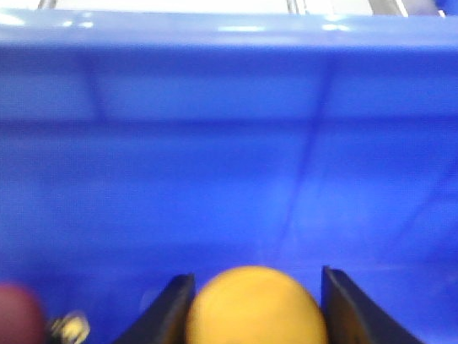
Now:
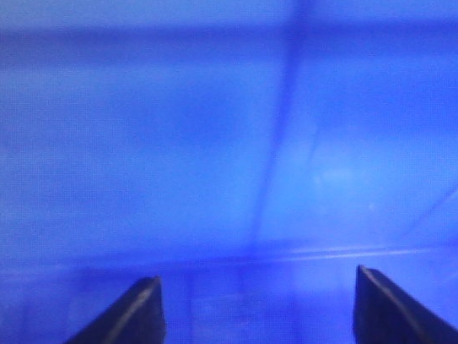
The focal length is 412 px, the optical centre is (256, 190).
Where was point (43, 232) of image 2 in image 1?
[138, 238]
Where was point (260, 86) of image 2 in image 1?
[293, 148]
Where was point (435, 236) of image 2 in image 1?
[411, 254]
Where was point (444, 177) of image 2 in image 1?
[409, 207]
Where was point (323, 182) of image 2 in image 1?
[328, 207]
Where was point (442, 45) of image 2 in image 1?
[394, 129]
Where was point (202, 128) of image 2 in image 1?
[257, 171]
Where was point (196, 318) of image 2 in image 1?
hidden
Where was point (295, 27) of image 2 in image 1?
[315, 120]
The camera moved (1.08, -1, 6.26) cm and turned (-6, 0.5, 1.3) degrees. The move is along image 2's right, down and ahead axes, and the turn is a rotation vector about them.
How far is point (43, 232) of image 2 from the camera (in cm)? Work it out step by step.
Match in image 1: (138, 238)
Lens distortion: small
Corrected for the turn = (138, 238) rotated by (6, -0.5, -1.3) degrees = (136, 197)
Shift in x = 136 - 43 = 93 px
Pixels from centre = 136 - 256 = -120 px
Depth = (focal length * move right - pixels from centre * move ahead) / shift = (412 * 1.08 - (-120) * 6.26) / 93 = (444.96 - (-751.2)) / 93 = 1196.16 / 93 = 12.9 cm
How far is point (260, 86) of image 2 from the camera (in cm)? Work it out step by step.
Match in image 1: (293, 148)
Lens distortion: small
Corrected for the turn = (293, 148) rotated by (6, -0.5, -1.3) degrees = (288, 103)
Shift in x = 288 - 260 = 28 px
Pixels from centre = 288 - 256 = 32 px
Depth = (focal length * move right - pixels from centre * move ahead) / shift = (412 * 1.08 - 32 * 6.26) / 28 = (444.96 - 200.32) / 28 = 244.64 / 28 = 8.7 cm
